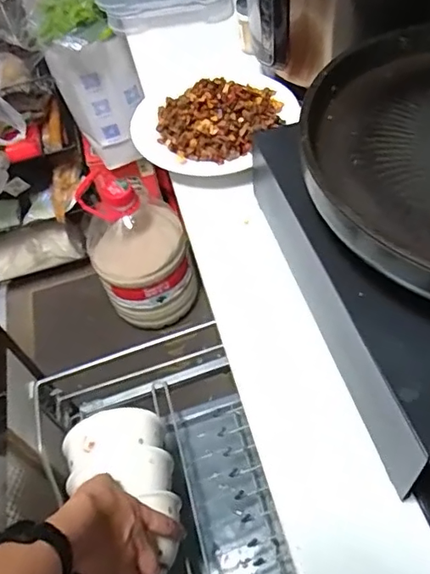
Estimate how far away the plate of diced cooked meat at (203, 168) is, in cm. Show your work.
Endpoints: (130, 138), (300, 108)
Physical span ≈ 21.4 cm
Span in pixels = sqrt((300 - 130)^2 + (138 - 108)^2) = 173 px
Focal length ≈ 530 px
Depth = focal length * physical span / span in pixels = 530 * 21.4 / 173 = 65.6 cm
